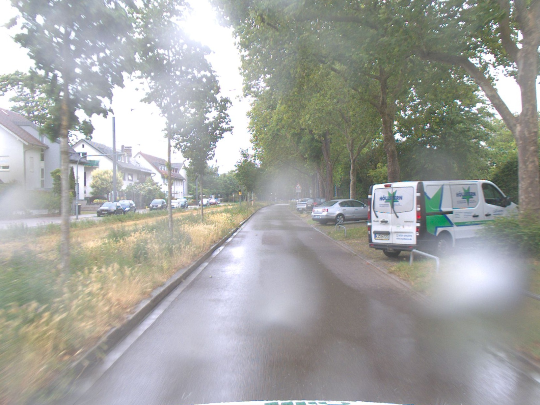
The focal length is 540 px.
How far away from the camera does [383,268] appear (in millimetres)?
12483

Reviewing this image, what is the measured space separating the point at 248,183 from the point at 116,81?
57234mm

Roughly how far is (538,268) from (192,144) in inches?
564

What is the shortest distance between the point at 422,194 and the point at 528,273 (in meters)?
4.10

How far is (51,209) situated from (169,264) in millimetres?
42401

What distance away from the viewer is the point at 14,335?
156 inches

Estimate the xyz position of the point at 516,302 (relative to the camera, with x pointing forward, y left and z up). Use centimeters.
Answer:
(740, -336, -130)

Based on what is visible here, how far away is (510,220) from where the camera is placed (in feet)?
39.9

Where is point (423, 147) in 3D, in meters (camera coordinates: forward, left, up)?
(32.82, -9.26, 3.18)

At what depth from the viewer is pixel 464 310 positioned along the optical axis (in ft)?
24.7

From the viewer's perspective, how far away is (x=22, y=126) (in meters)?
58.9

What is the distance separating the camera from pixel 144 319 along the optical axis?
22.7 ft

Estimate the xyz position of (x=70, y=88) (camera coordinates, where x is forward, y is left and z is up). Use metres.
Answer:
(7.40, 2.70, 1.47)

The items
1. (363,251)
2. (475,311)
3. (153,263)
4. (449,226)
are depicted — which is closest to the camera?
(475,311)

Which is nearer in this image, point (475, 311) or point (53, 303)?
point (53, 303)

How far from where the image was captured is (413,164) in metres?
33.8

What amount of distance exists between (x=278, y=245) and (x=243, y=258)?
4379mm

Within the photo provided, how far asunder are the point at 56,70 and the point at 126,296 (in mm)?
3158

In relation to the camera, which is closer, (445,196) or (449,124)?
(445,196)

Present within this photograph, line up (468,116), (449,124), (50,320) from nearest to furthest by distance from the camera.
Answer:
(50,320), (449,124), (468,116)

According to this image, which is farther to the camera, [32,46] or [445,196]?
[445,196]

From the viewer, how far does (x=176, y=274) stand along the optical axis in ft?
33.9

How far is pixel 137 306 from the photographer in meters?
7.19
